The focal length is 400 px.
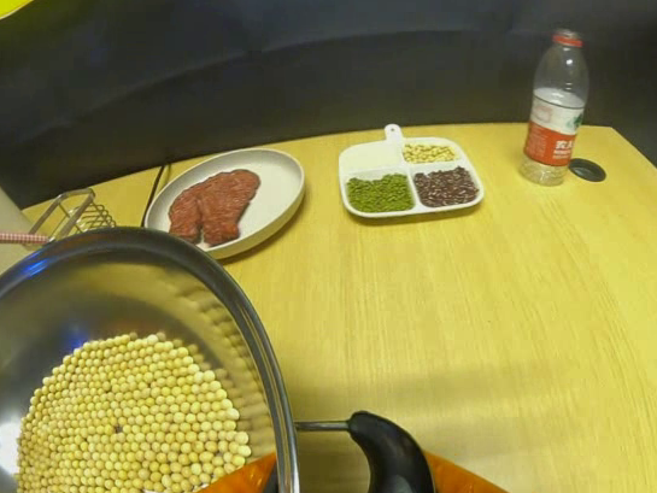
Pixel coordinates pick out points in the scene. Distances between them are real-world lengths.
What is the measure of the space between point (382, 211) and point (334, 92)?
0.245 m

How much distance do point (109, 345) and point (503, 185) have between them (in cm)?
44.5

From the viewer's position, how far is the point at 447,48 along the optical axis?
0.458m

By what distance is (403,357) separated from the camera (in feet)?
0.968

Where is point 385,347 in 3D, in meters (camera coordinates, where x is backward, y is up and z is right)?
(-0.305, -0.094, 0.047)

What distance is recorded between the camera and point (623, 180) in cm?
41.1

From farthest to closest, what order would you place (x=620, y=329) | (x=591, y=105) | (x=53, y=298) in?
(x=591, y=105) > (x=620, y=329) > (x=53, y=298)

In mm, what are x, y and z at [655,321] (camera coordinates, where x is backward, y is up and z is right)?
(-262, -65, 307)

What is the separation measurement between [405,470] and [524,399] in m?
0.206

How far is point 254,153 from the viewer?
0.530m

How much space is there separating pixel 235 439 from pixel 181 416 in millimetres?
36

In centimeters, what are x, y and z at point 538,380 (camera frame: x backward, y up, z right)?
(-25.4, -11.4, 16.5)

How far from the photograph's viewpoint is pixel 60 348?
211 mm

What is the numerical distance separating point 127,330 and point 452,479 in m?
0.209

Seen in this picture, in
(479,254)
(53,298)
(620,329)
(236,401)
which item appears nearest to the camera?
(236,401)

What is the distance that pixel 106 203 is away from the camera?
1.838 feet

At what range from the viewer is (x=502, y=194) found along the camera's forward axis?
421 millimetres

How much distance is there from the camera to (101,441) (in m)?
0.168

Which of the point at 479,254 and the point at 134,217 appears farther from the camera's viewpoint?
the point at 134,217

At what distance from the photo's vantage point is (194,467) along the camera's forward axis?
15.4cm

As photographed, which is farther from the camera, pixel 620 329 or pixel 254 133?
pixel 254 133

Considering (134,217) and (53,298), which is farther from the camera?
(134,217)

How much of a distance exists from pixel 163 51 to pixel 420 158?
400 mm
